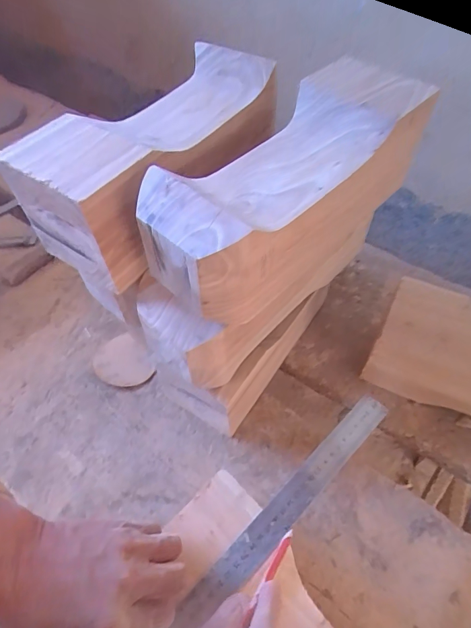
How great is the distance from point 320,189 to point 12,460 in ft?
1.696

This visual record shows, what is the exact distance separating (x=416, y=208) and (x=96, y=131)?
0.639 meters

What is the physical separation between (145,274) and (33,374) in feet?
1.014

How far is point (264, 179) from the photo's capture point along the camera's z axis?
1.117 ft

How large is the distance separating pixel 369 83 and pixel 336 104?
0.041 meters

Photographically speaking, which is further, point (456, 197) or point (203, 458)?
point (456, 197)

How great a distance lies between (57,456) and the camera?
1.697ft

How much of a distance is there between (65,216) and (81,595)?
28.2cm

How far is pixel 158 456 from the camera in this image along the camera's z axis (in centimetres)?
51.3

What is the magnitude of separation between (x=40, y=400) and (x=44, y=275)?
0.896 ft

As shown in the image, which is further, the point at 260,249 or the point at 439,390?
the point at 439,390

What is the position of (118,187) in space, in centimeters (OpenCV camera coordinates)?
(-9.6, -10.3, 32.4)

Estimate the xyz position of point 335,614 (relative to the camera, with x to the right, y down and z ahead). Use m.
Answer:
(0.104, 0.312, 0.412)

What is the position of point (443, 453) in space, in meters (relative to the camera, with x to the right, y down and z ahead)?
(0.269, 0.181, 0.516)

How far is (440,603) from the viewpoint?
1.365 ft

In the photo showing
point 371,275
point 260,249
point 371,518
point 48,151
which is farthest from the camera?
point 371,275

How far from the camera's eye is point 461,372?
0.458 meters

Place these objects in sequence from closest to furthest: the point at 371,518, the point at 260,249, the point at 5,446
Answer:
the point at 260,249, the point at 371,518, the point at 5,446

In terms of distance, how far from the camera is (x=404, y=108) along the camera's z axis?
0.358 m

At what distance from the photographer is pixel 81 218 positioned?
1.054 feet

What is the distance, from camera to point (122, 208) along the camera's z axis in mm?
341

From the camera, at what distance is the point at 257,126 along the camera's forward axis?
441 millimetres

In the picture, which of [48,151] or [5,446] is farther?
[5,446]
